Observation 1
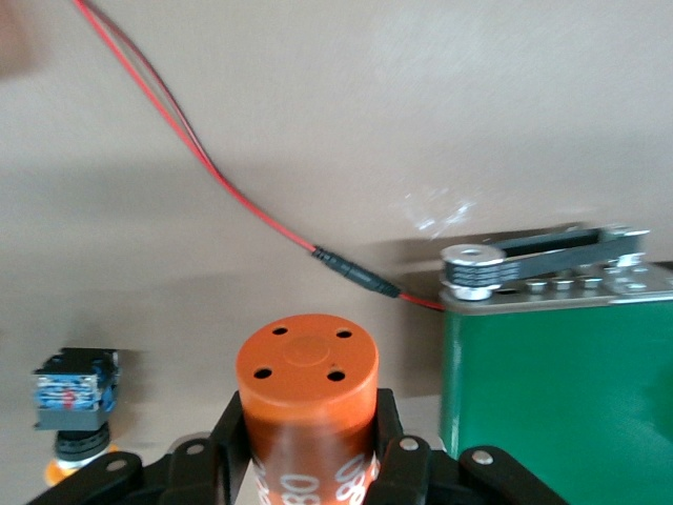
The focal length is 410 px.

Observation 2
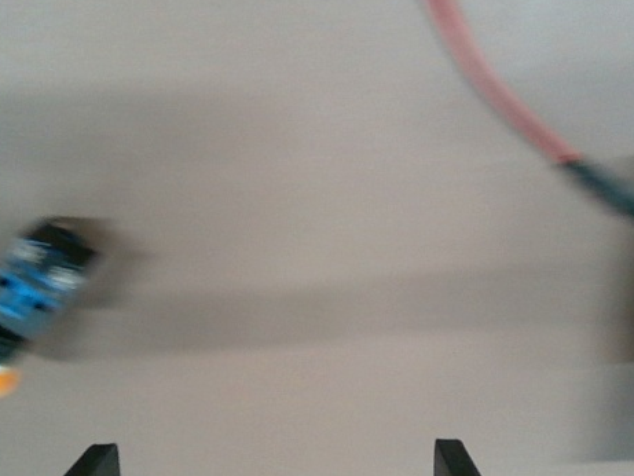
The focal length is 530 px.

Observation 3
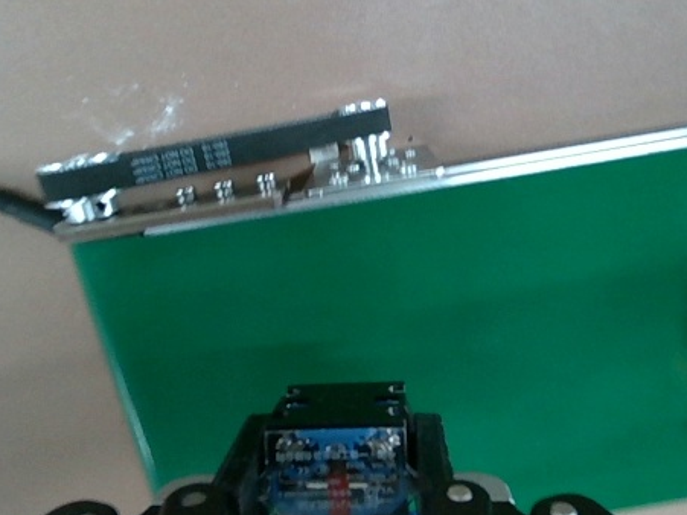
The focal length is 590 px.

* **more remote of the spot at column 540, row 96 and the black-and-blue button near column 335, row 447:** The spot at column 540, row 96.
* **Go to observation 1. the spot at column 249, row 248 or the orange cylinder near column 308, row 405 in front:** The orange cylinder near column 308, row 405.
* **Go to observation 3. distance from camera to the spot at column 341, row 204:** 20.2 centimeters.
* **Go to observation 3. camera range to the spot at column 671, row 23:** 24.2 centimeters.
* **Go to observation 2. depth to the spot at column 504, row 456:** 31.3 centimeters.
